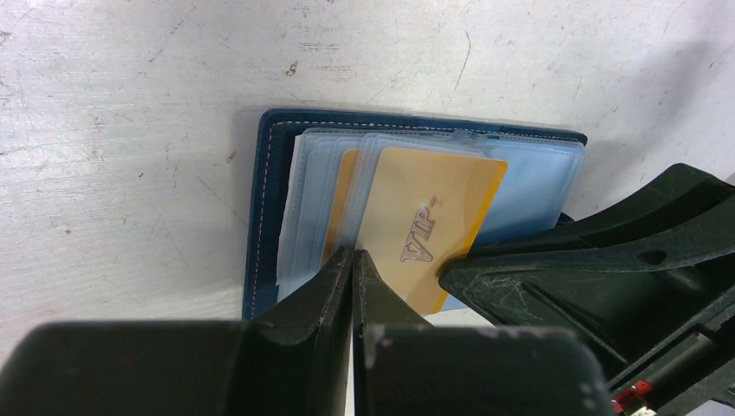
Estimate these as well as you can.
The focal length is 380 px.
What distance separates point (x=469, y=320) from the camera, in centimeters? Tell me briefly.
Point (x=469, y=320) lies at roughly 23.9 cm from the camera.

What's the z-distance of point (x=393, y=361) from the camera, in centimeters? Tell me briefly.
Point (x=393, y=361) sits 3.1 cm from the camera.

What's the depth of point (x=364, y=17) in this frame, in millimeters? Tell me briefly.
Relative to the camera, point (x=364, y=17) sits at a depth of 116 mm.

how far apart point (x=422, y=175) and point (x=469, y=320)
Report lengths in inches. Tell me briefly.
The direct distance between point (x=422, y=175) and point (x=469, y=320) works out to 5.4 in.

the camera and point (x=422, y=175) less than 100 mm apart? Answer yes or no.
no

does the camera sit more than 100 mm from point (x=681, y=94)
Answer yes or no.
yes

